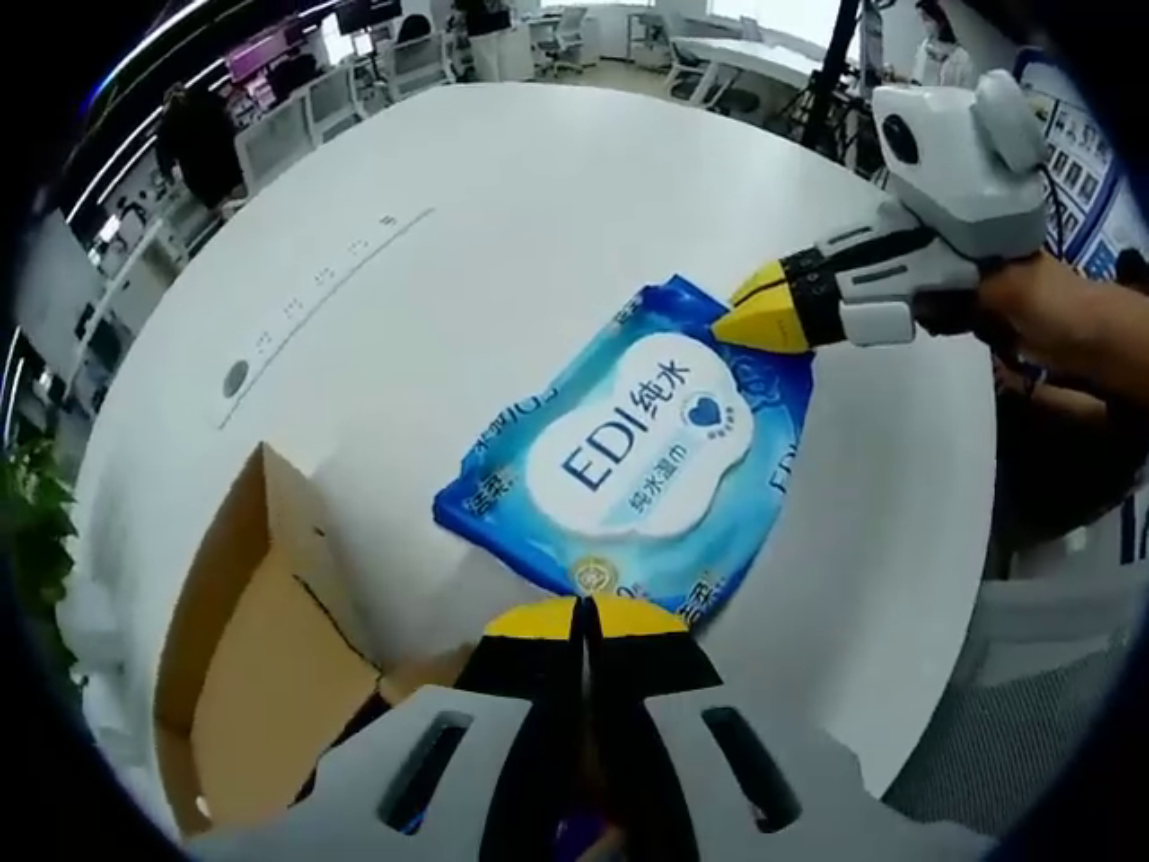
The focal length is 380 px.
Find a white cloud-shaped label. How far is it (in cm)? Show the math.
Position in the image: (636, 462)
Edge pixels: (598, 401), (705, 510)
Span in pixels = √((705 − 598)² + (510 − 401)²) = 153 px
Physical span ≈ 6.4 cm
Depth = focal length × physical span ÷ span in pixels = 380 × 6.4 ÷ 153 = 15.9 cm
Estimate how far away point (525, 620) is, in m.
0.09
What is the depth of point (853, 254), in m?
0.13
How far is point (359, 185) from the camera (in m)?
0.35
